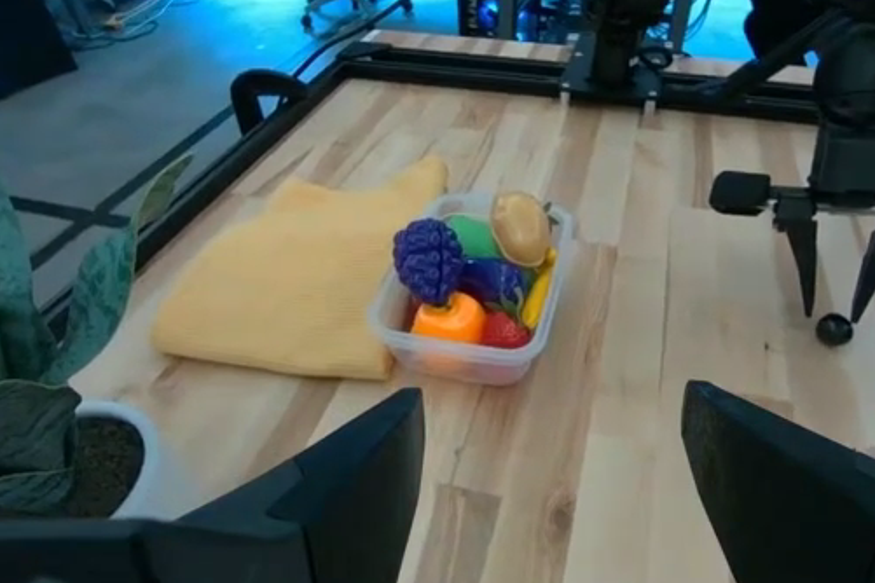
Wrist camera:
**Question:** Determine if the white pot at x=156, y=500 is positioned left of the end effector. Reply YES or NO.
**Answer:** YES.

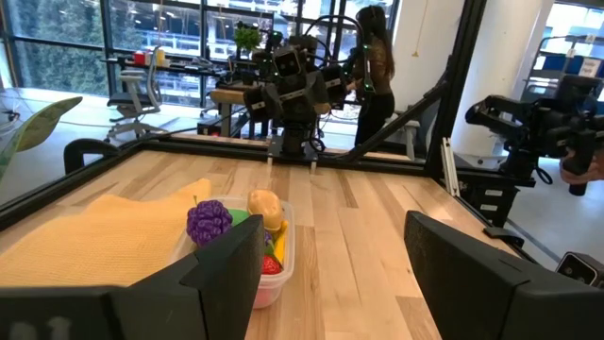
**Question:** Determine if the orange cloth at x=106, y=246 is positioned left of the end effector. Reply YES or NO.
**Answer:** YES.

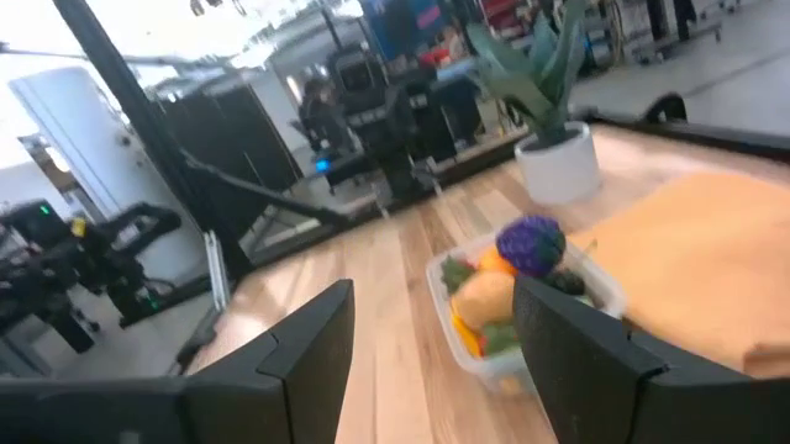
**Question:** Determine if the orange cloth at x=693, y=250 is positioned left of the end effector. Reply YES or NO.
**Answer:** NO.

